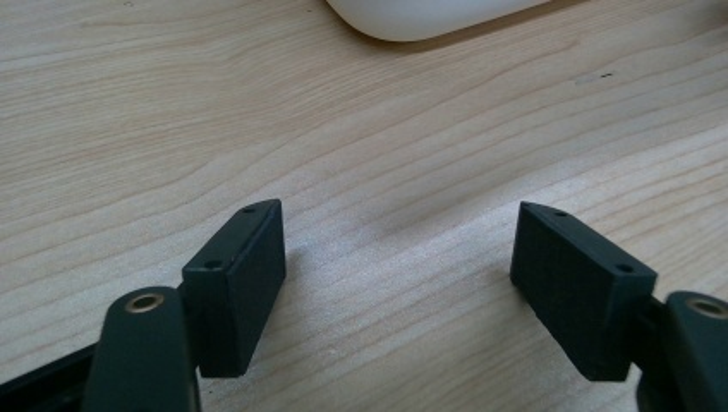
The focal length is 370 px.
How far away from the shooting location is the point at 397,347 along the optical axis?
9.8 cm

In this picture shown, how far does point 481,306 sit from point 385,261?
0.096 ft

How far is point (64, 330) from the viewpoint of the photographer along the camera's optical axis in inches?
3.88

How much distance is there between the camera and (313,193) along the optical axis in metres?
0.12

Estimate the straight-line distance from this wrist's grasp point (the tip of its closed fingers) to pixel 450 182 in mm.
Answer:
26

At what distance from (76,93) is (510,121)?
0.534ft

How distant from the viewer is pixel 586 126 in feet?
0.44

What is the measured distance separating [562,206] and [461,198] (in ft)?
0.11

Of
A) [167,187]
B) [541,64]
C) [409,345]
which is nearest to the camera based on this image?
[409,345]

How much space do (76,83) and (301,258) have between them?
0.382ft

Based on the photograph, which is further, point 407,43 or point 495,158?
point 407,43

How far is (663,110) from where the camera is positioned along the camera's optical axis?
13.9 cm

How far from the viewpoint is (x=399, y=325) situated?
10.0 centimetres

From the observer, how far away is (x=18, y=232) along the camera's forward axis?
112 mm

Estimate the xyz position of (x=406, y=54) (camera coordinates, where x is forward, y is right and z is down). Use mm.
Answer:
(153, 17, -63)

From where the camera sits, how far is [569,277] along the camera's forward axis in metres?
0.07

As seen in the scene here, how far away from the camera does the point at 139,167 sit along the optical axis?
124 millimetres

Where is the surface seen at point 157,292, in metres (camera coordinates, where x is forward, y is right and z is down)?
(0.065, -0.037, 0.015)

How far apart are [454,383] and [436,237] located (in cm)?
4.0

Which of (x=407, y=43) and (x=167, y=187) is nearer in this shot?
(x=167, y=187)

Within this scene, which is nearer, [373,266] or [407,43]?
[373,266]

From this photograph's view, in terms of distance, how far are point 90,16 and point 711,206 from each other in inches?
9.83

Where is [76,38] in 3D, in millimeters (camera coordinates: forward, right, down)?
(155, -121, -70)

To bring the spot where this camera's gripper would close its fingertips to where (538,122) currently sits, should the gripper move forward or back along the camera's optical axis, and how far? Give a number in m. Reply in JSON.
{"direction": "forward", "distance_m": 0.022}

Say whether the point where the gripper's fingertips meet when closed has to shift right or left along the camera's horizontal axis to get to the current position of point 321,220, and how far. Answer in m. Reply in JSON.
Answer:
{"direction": "left", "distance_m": 0.023}

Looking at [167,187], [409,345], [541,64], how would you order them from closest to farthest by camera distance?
[409,345], [167,187], [541,64]

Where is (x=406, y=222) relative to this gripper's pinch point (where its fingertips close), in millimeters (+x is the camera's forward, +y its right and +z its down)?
(2, 3, -3)
